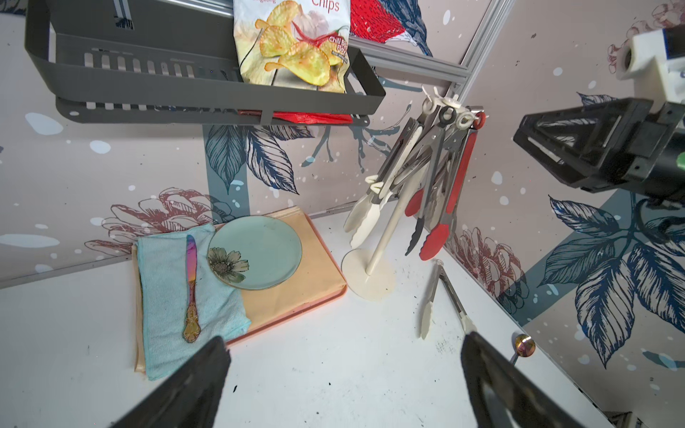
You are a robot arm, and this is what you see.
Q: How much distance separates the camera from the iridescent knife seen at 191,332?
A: Its depth is about 40.2 centimeters.
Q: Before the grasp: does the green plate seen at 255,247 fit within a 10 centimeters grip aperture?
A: no
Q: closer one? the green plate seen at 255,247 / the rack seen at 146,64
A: The rack is closer to the camera.
